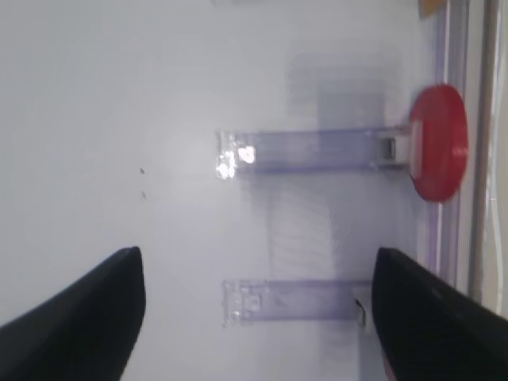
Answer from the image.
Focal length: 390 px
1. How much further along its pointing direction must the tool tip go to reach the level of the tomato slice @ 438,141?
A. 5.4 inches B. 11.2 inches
A
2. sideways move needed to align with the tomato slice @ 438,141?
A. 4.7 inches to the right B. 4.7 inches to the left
A
